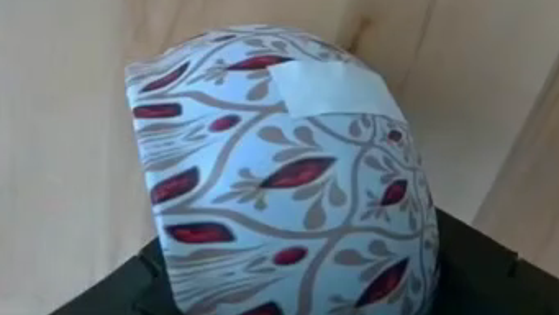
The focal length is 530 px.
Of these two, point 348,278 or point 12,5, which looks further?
point 12,5

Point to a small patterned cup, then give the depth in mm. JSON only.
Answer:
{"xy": [289, 217], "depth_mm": 68}

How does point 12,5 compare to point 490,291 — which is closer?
point 490,291

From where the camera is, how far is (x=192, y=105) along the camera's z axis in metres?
0.075

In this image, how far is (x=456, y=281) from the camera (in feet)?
0.241

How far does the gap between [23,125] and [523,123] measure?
0.112 metres

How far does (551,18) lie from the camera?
104 mm

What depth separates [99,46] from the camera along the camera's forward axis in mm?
111

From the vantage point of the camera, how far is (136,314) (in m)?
0.061

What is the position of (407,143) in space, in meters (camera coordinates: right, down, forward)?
(0.019, -0.002, 0.080)

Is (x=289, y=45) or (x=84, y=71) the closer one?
(x=289, y=45)

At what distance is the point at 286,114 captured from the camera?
73mm

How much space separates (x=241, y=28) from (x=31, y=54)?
52 millimetres

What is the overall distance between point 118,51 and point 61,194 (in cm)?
4.2

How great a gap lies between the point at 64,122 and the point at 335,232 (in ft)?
0.257

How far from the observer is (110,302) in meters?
0.063

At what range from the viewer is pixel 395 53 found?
0.357 feet

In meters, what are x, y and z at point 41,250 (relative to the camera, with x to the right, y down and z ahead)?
(-0.063, 0.024, 0.138)
